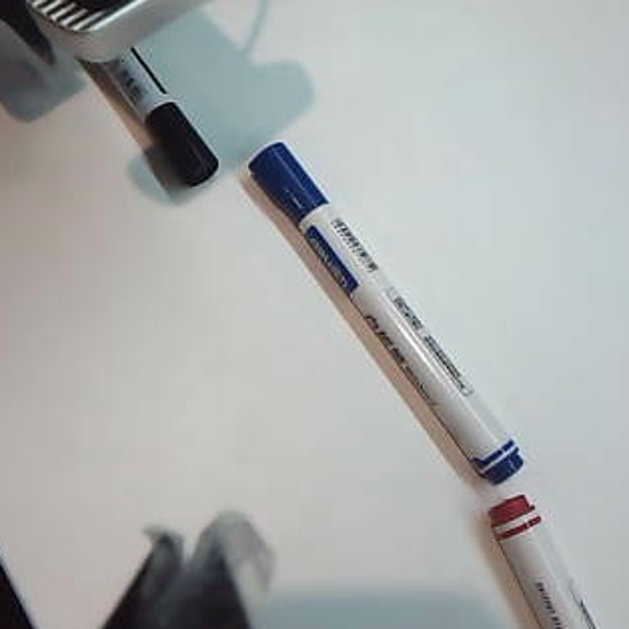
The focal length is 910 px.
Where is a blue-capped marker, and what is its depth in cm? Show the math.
Pixel: (389, 315)
Edge pixels: (263, 151), (509, 475)
Apparent span = √((509 − 263)² + (475 − 151)²) = 407 px
Physical span ≈ 14.2 cm
Depth = focal length × physical span / apparent span = 910 × 14.2 / 407 = 31.7 cm
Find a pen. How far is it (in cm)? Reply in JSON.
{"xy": [153, 105], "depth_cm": 35.0}
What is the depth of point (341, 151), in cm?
36.0
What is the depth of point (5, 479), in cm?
30.6
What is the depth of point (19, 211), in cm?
34.4
